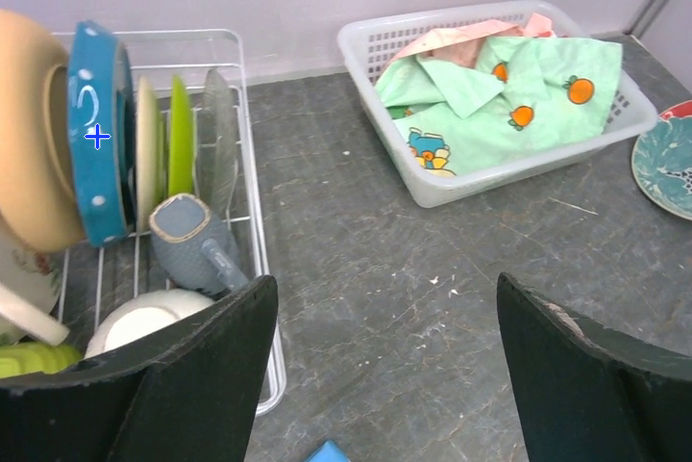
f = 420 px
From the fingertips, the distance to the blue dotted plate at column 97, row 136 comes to two hundred sixty-eight millimetres.
